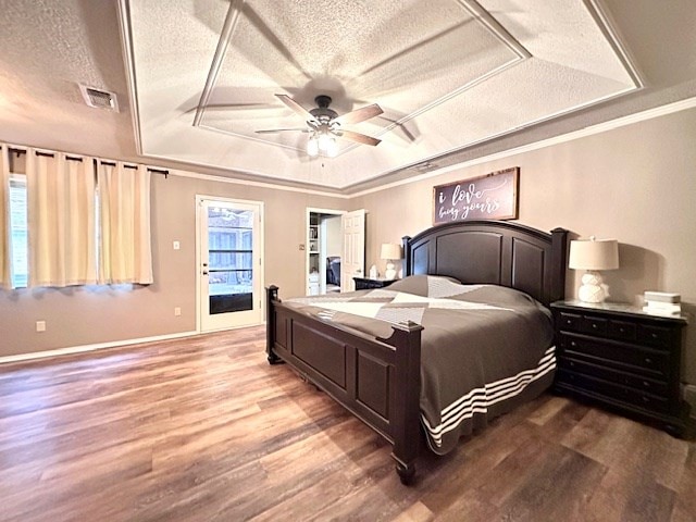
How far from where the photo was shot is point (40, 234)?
3.37 metres

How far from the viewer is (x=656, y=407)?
6.93 feet

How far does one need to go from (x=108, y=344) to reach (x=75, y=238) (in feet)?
4.62

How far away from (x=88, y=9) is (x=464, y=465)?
324 centimetres

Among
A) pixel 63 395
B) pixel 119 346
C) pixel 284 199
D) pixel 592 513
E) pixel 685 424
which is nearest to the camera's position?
pixel 592 513

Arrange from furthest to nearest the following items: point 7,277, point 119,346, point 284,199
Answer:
point 284,199
point 119,346
point 7,277

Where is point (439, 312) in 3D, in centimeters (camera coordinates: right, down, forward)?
(79, 45, 253)

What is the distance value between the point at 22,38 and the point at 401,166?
3.64 metres

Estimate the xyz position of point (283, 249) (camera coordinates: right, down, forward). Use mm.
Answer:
(-1170, -206, 5301)

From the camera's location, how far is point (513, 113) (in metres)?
2.67

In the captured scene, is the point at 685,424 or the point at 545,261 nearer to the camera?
the point at 685,424

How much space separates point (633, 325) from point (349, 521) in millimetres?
2437

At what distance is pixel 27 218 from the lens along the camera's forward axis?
10.9 feet

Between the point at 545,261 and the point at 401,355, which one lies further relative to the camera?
the point at 545,261

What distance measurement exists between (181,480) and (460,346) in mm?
1825

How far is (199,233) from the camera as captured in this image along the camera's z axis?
4.50 metres

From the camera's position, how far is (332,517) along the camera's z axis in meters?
1.42

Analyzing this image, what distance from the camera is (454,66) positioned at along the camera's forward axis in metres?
2.13

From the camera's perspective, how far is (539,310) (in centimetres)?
280

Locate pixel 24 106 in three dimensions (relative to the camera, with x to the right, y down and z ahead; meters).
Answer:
(-2.73, -1.31, 2.47)

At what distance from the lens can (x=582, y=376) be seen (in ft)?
8.19

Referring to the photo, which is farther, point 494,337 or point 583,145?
point 583,145

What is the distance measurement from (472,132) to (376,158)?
1.40m
